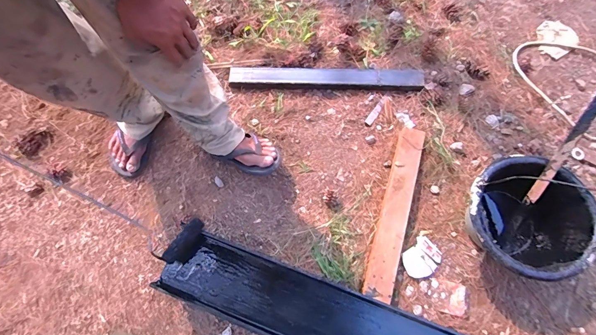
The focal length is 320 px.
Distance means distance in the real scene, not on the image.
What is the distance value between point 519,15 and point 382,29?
45.9 cm

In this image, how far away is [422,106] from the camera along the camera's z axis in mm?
927

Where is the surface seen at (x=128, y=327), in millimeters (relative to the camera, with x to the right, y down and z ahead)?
(-422, 397, 791)

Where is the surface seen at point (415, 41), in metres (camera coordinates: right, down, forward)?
(0.364, -0.392, 0.988)

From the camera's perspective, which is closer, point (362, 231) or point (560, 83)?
point (362, 231)

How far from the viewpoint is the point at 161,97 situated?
0.711 metres

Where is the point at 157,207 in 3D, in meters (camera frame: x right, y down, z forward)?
(-0.393, 0.111, 0.879)

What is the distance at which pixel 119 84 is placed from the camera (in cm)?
71.6

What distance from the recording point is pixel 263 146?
84.8cm

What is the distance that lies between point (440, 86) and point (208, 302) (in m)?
0.855

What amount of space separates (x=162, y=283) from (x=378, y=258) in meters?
0.506

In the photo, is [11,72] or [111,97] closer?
[11,72]

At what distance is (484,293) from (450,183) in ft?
0.912

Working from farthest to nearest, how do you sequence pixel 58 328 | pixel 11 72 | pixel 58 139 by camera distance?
pixel 58 139 > pixel 58 328 > pixel 11 72

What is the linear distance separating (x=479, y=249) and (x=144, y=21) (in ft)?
2.937

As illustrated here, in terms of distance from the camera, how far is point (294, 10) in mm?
1049

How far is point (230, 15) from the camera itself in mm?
1025

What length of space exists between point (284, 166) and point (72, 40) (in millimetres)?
560

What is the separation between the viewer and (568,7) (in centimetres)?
107.0

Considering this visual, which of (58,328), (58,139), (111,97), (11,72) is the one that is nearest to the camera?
(11,72)

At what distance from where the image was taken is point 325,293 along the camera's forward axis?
71.9cm

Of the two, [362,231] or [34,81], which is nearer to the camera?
[34,81]

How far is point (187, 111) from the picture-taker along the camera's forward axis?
752 millimetres
